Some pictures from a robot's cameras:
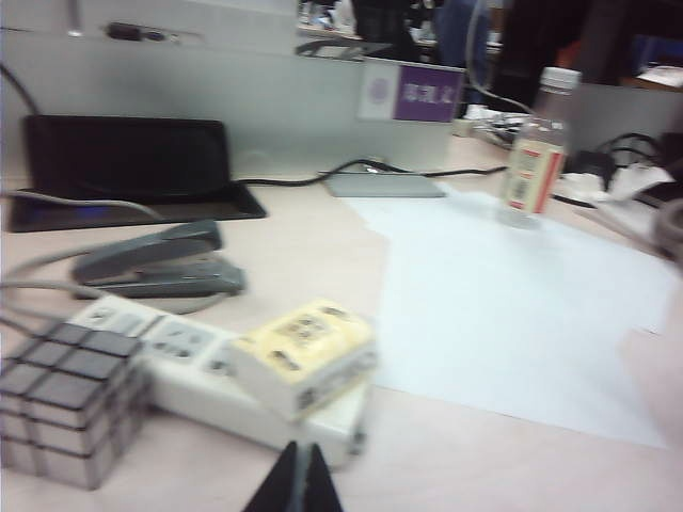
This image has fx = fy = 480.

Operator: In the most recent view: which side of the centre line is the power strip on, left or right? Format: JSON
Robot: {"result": "left"}
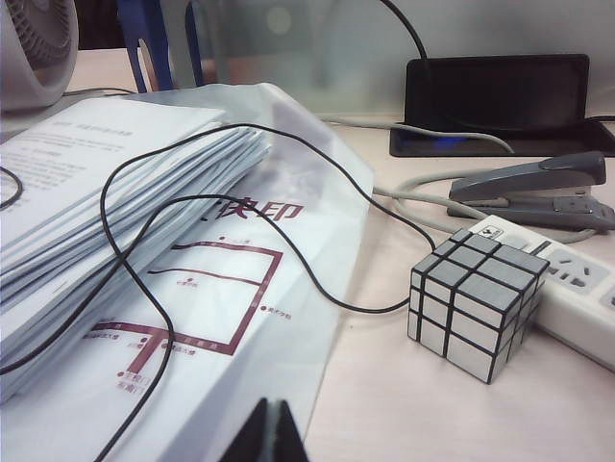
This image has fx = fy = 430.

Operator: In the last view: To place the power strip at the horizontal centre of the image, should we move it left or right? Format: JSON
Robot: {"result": "left"}
